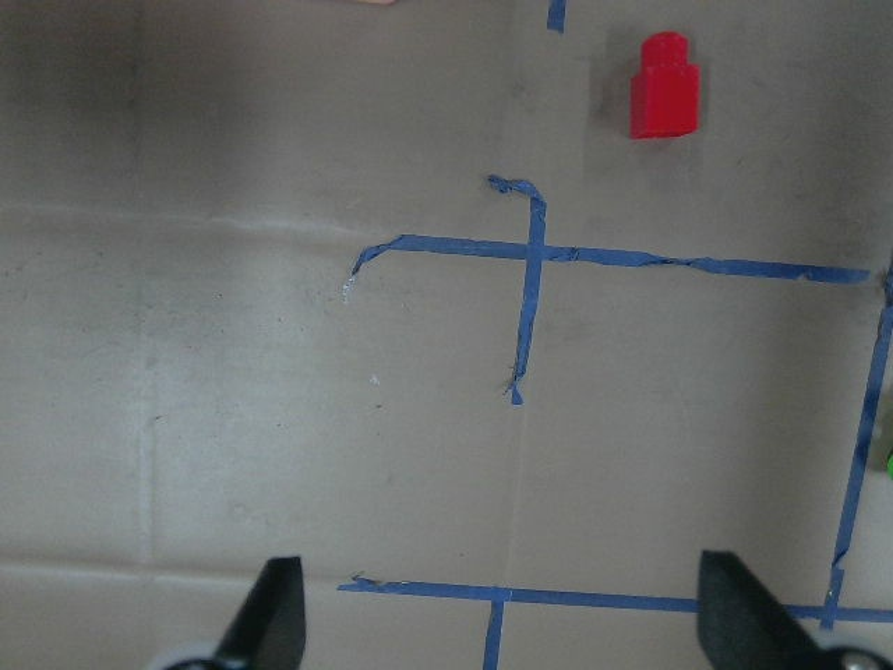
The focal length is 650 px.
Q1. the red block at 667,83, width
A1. ~3.7 cm

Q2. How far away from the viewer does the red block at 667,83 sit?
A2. ~37.6 cm

